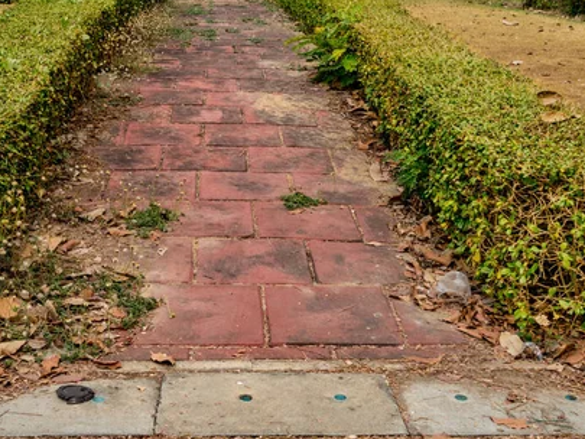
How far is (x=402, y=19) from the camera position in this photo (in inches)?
341

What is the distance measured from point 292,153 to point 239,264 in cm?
208

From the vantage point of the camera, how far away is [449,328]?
4.10 metres

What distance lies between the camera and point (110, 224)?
5111 mm

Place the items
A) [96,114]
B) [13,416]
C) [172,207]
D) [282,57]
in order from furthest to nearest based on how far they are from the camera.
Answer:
[282,57], [96,114], [172,207], [13,416]

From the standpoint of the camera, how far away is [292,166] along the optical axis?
6260 millimetres

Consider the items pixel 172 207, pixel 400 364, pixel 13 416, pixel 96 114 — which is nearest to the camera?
pixel 13 416

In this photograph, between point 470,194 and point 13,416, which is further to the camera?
point 470,194

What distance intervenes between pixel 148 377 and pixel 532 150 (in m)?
2.19

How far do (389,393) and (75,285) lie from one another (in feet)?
5.76

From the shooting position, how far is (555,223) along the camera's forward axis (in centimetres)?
387

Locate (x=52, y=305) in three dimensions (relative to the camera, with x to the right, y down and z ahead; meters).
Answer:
(-1.14, 0.41, 3.95)

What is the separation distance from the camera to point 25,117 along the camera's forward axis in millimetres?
4917

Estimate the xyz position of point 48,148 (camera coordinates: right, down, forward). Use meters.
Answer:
(-1.71, -0.50, 5.79)

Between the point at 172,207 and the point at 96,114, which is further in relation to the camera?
the point at 96,114

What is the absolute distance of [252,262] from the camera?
4683mm

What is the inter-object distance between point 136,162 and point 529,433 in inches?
151

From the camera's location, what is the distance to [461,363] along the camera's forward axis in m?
3.77

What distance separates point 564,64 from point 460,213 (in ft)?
22.5

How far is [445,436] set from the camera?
10.4 feet

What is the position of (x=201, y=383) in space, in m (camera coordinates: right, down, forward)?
(-0.38, 0.68, 3.45)

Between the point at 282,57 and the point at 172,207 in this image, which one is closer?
the point at 172,207

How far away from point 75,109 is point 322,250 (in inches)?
126
